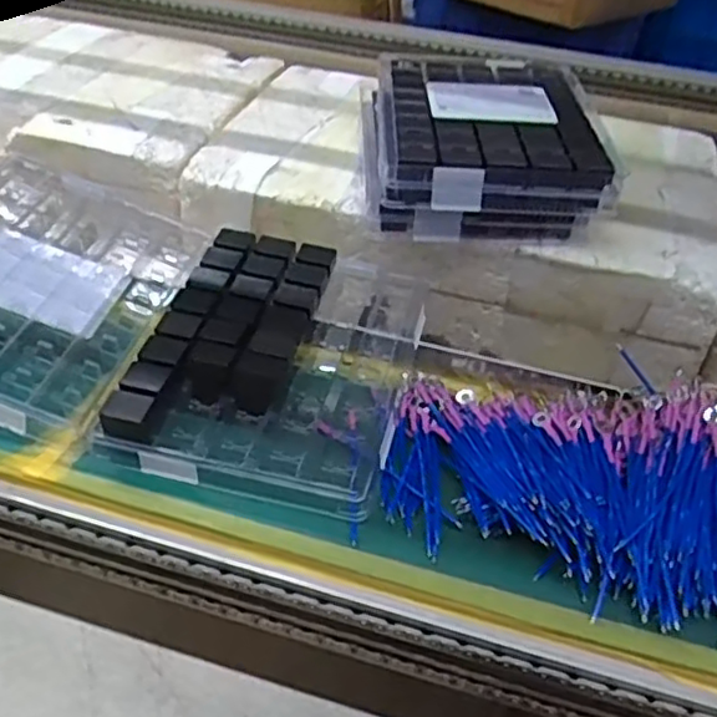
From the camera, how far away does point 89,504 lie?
1.387 feet

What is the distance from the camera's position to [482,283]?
23.85 inches

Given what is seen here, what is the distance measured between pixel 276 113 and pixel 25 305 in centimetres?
34.2

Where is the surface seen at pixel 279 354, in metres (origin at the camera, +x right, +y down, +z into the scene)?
(-0.051, -0.003, 0.474)

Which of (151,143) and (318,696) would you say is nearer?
(318,696)

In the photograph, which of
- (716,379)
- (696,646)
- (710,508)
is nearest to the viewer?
(696,646)

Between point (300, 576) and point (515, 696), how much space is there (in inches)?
5.17

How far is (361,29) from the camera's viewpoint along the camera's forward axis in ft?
4.15

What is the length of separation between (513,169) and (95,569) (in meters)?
0.38

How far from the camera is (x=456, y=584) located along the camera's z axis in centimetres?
39.3

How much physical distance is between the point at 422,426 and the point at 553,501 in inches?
4.21

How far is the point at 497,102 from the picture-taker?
0.60m

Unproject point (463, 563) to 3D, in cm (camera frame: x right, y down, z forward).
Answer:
(5.9, 11.4, 41.4)

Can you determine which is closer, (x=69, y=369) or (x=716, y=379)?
(x=69, y=369)

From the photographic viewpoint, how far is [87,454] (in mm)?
442

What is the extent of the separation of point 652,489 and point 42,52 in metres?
0.78

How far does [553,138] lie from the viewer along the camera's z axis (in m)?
0.56

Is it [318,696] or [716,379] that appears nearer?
[318,696]

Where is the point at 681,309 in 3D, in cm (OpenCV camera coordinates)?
(24.7, -3.8, 56.7)

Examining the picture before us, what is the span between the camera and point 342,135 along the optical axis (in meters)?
0.69

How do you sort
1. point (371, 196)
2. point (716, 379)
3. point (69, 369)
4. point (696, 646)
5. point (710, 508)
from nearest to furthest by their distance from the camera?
point (696, 646) → point (710, 508) → point (69, 369) → point (371, 196) → point (716, 379)

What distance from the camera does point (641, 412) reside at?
479 millimetres

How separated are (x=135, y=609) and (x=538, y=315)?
0.38 m
